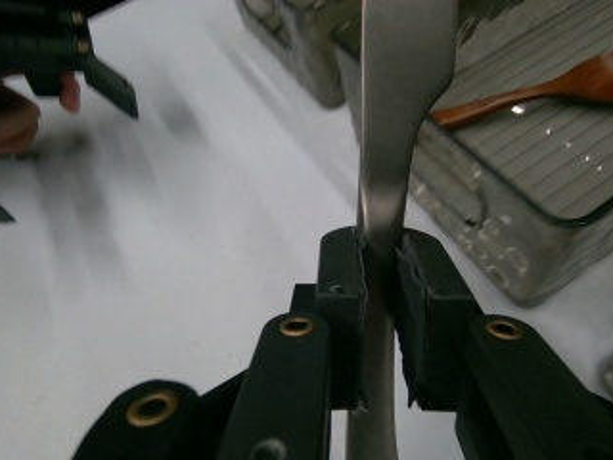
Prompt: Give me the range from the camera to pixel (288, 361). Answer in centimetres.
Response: 6.0 cm

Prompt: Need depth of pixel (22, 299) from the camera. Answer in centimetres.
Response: 27.2 cm

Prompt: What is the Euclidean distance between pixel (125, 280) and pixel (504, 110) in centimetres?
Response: 25.5 cm

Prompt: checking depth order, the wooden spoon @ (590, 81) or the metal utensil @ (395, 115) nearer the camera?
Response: The metal utensil

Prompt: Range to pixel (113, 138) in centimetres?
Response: 33.6 cm

